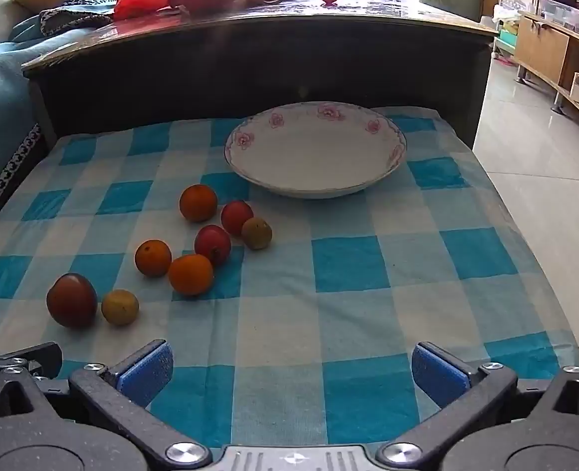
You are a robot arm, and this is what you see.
Point [402, 275] closer than 360 mm to the lens?
Answer:
Yes.
Work out how far the small tan fruit at [257, 233] is from the camera's viewpoint.
Answer:
292 mm.
Let me know the depth of point [311, 317].
Answer:
249 mm.
What's the camera depth reading for the checked cloth at [345, 302]?
Answer:
255 mm.
